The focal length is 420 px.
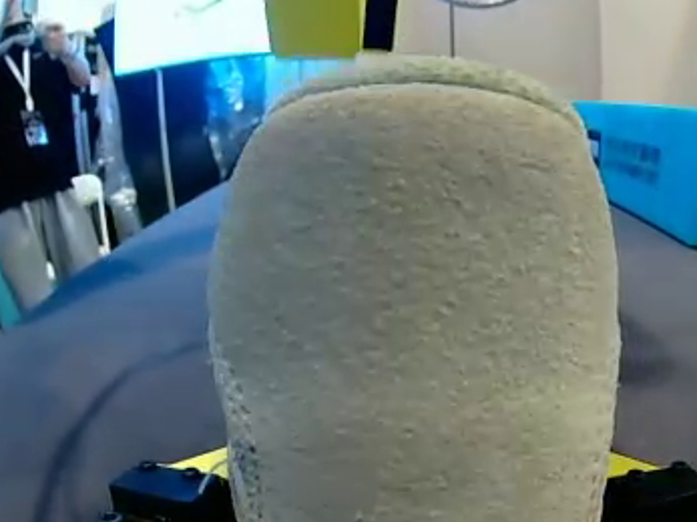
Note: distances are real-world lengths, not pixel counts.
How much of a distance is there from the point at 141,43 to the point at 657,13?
2.305 m

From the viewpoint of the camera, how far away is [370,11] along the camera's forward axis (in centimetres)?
15.8

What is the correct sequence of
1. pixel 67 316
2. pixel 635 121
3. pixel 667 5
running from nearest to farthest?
pixel 67 316 → pixel 635 121 → pixel 667 5

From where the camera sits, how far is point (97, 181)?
1.802 metres

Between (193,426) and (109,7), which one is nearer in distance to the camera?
(193,426)

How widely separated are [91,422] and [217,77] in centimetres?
209.7

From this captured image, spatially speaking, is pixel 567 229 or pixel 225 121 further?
pixel 225 121

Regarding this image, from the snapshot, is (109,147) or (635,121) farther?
(109,147)

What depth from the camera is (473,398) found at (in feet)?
0.165

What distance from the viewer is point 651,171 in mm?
382

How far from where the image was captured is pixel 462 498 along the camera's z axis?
0.159 feet

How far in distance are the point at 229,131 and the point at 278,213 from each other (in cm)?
218.5

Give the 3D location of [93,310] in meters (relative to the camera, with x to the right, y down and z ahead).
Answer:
(-0.212, 0.036, 0.302)

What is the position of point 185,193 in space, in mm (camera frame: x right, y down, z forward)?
(-858, -356, 2088)

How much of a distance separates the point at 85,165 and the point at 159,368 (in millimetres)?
2554

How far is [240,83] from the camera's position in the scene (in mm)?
1963

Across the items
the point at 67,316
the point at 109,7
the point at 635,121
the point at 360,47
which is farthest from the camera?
the point at 109,7

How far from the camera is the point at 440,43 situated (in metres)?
1.709

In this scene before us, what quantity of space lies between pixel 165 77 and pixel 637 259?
191.7cm

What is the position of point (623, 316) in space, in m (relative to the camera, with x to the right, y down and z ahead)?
(0.169, 0.033, 0.220)

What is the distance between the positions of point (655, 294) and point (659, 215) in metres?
0.195

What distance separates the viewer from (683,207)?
1.074 ft

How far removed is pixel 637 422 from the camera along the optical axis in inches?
5.39
